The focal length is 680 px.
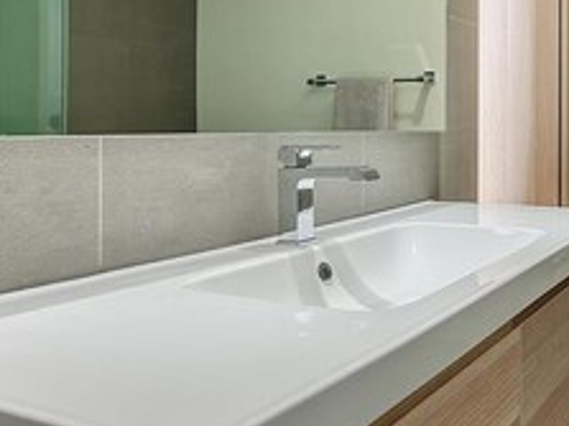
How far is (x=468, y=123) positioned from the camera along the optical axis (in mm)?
1909

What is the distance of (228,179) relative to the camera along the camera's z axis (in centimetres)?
125

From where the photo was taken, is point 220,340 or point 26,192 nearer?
point 220,340

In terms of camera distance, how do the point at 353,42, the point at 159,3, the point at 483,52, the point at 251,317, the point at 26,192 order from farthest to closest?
the point at 483,52 > the point at 353,42 > the point at 159,3 > the point at 26,192 > the point at 251,317

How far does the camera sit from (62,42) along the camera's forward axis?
40.8 inches

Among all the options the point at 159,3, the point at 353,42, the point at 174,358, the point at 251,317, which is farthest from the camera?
the point at 353,42

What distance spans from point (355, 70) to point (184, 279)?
72cm

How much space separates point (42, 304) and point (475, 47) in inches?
56.7

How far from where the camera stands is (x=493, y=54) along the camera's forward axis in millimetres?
1957

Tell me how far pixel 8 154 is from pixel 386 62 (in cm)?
91

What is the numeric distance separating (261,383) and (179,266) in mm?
543

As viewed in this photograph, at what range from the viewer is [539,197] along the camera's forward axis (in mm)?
1953

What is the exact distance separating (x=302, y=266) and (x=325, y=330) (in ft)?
1.59

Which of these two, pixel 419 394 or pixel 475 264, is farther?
pixel 475 264

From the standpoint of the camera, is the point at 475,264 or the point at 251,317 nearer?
the point at 251,317

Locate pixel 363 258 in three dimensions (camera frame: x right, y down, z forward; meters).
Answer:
(0.16, 0.09, 1.32)

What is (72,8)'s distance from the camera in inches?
41.0

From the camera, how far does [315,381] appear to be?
562 mm

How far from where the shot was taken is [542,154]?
193 centimetres

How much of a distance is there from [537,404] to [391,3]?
1.01 meters

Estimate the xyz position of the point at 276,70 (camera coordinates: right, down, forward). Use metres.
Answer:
(-0.01, -0.28, 1.36)

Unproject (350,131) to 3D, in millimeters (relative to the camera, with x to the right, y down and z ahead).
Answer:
(152, -182, 1535)

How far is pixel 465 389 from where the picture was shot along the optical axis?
0.77 metres
